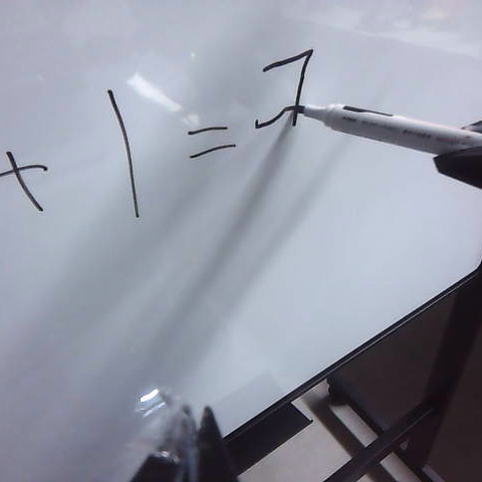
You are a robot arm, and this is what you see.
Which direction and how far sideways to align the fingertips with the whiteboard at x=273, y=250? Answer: 3.3 centimeters to the right
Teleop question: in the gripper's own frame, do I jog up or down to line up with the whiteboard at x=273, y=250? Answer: Down
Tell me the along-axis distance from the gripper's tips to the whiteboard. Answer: About 23.0 centimeters
